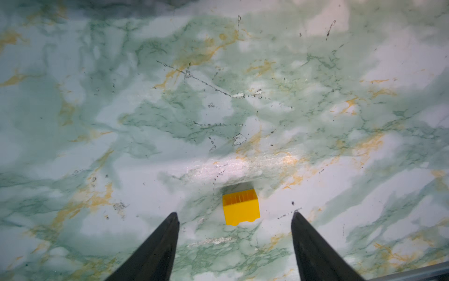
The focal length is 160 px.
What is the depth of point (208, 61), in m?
0.123
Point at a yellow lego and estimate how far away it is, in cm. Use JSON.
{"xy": [240, 203], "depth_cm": 13.8}
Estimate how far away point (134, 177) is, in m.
0.137
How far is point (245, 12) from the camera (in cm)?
11.8
